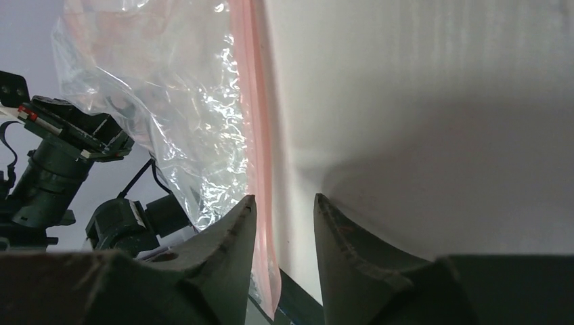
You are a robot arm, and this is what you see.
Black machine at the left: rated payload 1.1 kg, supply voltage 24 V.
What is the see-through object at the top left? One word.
Bag
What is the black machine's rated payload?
1.1 kg
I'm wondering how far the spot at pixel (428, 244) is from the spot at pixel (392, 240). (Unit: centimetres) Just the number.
1.7
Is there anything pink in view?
Yes, a pink strip runs down the picture.
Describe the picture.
Two dark gripper fingers reach over a pale surface beside a clear plastic bag with a pink strip, with black robot parts at the left.
